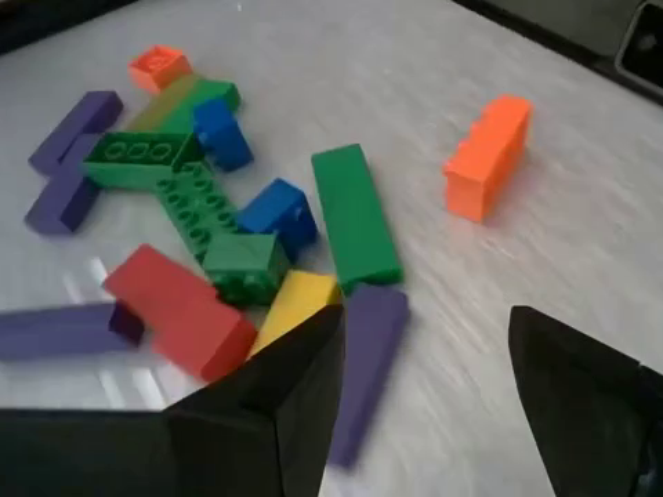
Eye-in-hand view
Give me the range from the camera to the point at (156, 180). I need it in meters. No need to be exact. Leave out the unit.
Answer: 0.28
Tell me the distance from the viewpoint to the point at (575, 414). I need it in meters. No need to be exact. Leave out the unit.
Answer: 0.07
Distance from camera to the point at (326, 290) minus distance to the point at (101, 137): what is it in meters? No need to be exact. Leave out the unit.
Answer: -0.10
